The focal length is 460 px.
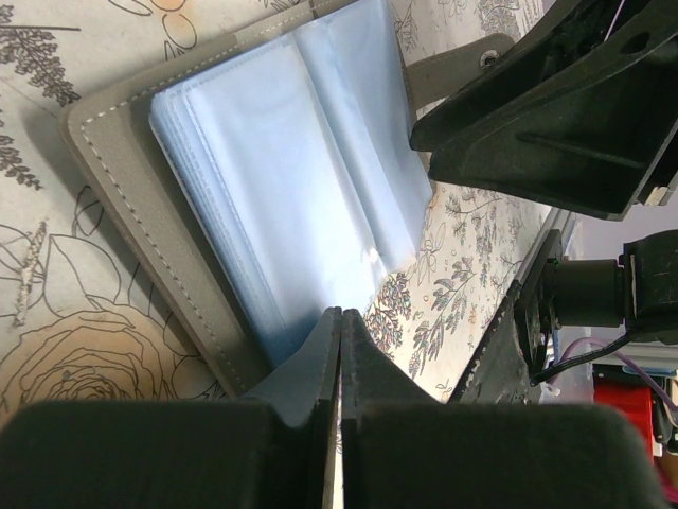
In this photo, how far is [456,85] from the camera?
21.3cm

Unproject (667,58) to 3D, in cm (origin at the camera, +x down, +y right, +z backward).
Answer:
(-6.6, 11.1, -15.1)

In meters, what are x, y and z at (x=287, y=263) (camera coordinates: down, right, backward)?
(0.003, -0.014, -0.127)

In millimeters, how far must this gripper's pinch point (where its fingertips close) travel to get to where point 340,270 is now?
15

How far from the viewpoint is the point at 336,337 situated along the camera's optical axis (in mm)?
115

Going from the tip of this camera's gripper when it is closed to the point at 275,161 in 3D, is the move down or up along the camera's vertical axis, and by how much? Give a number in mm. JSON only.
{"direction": "up", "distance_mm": 45}

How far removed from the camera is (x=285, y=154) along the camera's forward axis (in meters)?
0.128

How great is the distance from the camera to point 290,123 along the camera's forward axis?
0.131 m

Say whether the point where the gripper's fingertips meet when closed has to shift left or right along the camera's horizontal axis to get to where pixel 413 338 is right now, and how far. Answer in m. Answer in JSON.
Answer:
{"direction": "right", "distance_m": 0.034}

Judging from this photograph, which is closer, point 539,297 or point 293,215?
point 293,215

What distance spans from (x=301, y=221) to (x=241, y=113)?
35mm

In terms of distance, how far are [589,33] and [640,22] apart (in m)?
0.040

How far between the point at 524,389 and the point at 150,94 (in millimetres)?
356

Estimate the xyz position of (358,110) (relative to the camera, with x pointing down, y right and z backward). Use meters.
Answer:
(-0.051, 0.007, -0.163)

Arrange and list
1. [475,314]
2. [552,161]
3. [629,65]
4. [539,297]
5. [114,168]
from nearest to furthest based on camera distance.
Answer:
[114,168], [629,65], [552,161], [475,314], [539,297]

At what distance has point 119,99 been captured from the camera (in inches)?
3.64

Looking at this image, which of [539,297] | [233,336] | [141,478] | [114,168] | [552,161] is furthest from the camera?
[539,297]

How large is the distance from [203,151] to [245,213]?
0.061 feet

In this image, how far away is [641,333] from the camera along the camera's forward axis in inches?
14.27

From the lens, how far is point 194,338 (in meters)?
0.109

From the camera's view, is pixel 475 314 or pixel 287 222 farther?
pixel 475 314

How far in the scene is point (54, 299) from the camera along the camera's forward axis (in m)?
0.088

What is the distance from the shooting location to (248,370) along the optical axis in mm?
119

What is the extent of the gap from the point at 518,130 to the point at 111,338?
0.152m

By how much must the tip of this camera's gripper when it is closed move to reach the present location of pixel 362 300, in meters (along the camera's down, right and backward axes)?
(-0.004, 0.008, -0.017)
